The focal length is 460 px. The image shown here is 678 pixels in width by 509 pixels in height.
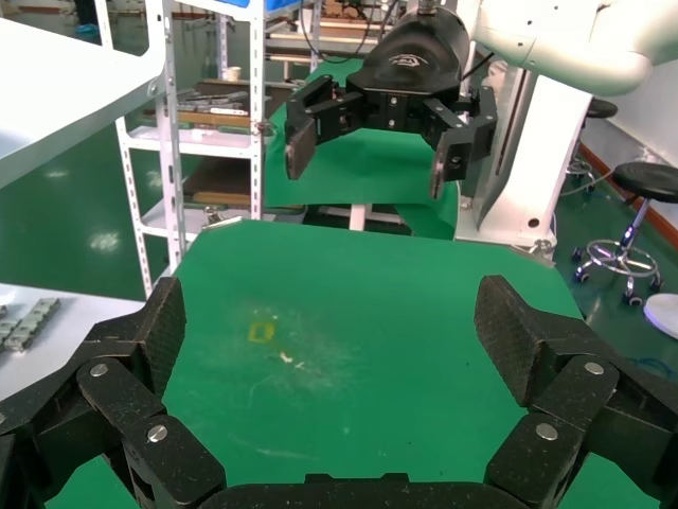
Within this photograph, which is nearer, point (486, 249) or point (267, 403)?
point (267, 403)

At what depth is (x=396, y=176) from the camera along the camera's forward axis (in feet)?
4.335

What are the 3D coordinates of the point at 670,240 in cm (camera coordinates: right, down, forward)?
(170.8, -7.3, 254.1)

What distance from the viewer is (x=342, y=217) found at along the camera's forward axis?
2116mm

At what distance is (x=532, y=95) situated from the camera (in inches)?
64.08

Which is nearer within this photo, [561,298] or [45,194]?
[561,298]

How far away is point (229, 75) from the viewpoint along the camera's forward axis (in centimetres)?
191.2

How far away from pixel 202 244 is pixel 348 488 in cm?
67.7

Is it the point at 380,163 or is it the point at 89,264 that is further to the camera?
the point at 89,264

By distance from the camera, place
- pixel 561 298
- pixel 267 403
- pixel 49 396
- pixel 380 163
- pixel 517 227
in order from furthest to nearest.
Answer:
pixel 517 227 > pixel 380 163 > pixel 561 298 > pixel 267 403 > pixel 49 396

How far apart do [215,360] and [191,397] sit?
2.25 inches

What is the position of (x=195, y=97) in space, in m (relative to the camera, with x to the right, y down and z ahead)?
(-0.491, -0.538, 1.538)

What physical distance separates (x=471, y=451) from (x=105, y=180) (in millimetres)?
2670

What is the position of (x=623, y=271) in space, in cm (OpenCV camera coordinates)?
(122.9, 7.7, 211.2)

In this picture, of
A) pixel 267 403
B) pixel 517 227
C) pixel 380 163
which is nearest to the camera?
pixel 267 403

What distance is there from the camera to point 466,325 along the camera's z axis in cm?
62.5

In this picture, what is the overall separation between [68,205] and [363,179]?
1.790 m

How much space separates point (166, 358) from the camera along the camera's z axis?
0.129m

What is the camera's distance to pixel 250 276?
0.661 metres

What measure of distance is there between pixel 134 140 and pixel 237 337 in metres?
0.995

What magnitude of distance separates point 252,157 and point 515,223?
1.086m

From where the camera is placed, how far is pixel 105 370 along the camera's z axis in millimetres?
101

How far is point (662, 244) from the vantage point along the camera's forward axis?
2529 mm
